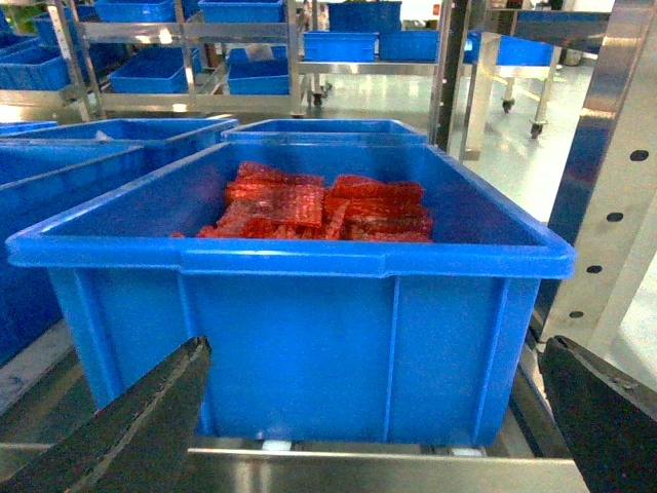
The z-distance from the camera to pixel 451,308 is 26.1 cm.
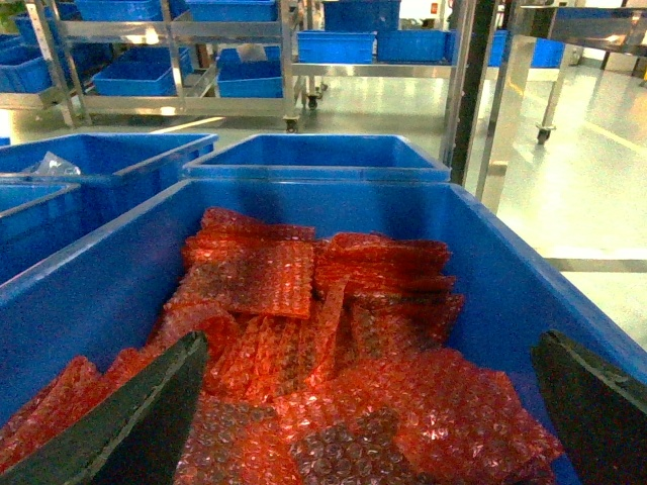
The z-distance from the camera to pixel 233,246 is 46.2 cm.
